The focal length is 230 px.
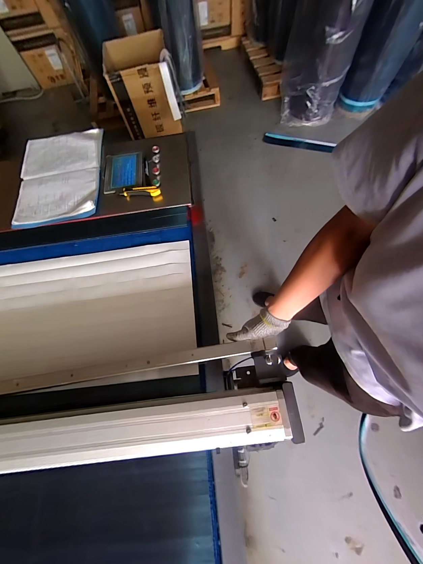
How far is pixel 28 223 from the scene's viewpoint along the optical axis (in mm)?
805

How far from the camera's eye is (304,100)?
1.777 metres

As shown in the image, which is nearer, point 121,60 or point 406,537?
point 406,537

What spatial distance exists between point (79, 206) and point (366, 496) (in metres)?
1.717

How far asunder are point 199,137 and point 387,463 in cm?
234.3

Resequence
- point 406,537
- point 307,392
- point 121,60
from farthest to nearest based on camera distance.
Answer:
point 121,60 > point 307,392 > point 406,537

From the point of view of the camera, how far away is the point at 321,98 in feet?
5.585

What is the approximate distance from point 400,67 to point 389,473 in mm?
2492

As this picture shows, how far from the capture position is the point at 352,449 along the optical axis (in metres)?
1.095

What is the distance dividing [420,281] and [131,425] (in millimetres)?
497

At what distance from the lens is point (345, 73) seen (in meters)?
1.571

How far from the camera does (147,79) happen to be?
4.991ft

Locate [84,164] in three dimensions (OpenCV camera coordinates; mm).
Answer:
(-498, -462, 891)

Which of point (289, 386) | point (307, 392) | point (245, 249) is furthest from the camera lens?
point (245, 249)

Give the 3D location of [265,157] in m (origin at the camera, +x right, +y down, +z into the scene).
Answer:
(0.448, -1.041, 1.888)

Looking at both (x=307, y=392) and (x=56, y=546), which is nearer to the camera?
(x=56, y=546)

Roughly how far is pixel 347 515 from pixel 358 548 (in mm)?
109

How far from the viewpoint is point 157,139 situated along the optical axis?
0.925 meters

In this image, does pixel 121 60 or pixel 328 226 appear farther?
pixel 121 60

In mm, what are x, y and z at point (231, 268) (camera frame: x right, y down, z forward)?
(134, -92, 1493)

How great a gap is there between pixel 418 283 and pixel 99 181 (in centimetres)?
98.2

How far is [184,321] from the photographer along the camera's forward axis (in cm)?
63.7

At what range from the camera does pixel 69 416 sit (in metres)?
0.451
